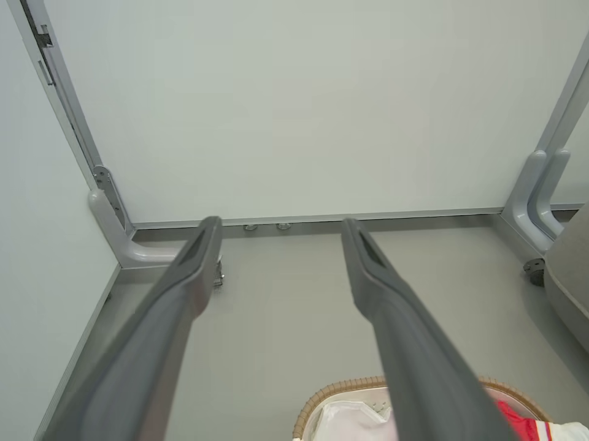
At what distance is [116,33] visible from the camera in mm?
455

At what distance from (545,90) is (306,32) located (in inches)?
19.47

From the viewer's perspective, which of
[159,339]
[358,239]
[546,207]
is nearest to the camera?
[159,339]

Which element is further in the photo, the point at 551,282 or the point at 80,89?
the point at 551,282

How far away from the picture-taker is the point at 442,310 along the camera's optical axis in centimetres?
63.0

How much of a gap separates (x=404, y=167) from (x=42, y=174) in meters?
0.664

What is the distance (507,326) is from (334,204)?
418 mm

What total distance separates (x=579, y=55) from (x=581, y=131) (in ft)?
0.614

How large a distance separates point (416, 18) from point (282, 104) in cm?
26.4

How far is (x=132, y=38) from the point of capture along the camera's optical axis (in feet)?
1.520

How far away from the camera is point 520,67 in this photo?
1.857 feet

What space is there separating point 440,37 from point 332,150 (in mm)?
269

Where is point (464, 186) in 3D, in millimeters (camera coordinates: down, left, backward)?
(-81, -401, -727)

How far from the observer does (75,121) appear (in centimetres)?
52.6

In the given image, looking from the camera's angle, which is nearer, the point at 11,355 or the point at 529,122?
the point at 11,355

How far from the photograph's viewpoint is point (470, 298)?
0.658 meters

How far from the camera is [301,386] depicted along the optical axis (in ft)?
1.669

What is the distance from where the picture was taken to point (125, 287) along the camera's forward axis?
2.146 ft

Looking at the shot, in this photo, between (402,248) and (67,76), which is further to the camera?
(402,248)

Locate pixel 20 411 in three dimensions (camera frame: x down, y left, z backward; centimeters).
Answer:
(23.8, 33.7, -33.6)

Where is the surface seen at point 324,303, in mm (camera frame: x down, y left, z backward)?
(173, -64, -638)

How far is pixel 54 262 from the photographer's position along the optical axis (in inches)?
16.11

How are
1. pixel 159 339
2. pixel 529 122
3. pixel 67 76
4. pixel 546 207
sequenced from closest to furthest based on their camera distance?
pixel 159 339
pixel 67 76
pixel 529 122
pixel 546 207
